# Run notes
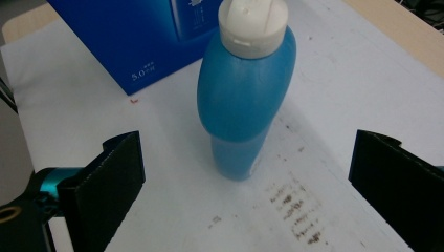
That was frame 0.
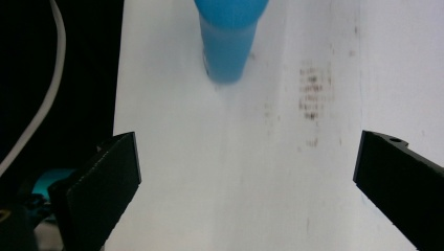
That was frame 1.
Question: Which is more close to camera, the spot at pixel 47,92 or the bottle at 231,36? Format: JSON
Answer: {"estimate": "bottle at 231,36"}

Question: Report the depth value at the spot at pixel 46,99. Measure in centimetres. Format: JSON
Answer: {"estimate_cm": 32.2}

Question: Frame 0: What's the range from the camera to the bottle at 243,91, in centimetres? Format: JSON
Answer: {"estimate_cm": 11.7}

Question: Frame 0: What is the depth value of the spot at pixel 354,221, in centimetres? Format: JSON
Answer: {"estimate_cm": 23.6}

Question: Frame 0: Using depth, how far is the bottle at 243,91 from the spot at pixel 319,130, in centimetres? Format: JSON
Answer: {"estimate_cm": 19.5}

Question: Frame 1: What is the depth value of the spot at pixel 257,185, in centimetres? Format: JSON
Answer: {"estimate_cm": 27.0}

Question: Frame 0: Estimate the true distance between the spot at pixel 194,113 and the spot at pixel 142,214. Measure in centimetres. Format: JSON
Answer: {"estimate_cm": 13.3}

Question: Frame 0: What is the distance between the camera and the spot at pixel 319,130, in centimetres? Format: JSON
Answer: {"estimate_cm": 27.7}

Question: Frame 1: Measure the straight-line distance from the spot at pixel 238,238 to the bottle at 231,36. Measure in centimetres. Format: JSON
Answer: {"estimate_cm": 22.7}

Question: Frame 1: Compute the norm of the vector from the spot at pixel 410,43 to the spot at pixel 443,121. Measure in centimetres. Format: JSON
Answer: {"estimate_cm": 10.4}

